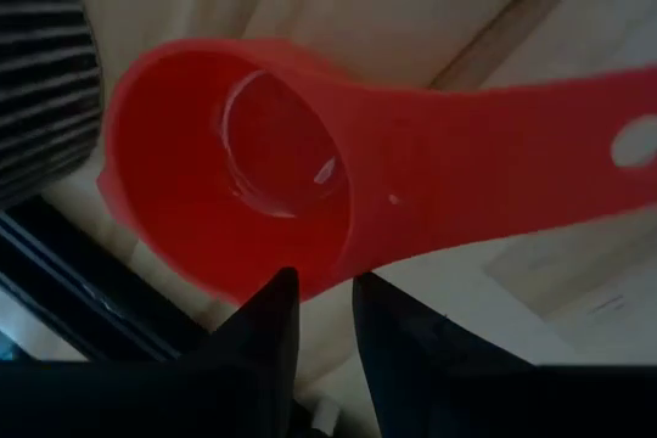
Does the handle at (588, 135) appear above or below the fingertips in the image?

The handle at (588, 135) appears above the fingertips in the image.

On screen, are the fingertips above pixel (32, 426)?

Yes.

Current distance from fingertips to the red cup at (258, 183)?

Close to 56 mm.

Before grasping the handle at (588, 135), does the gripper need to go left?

No

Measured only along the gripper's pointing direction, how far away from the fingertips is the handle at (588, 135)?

5 mm.

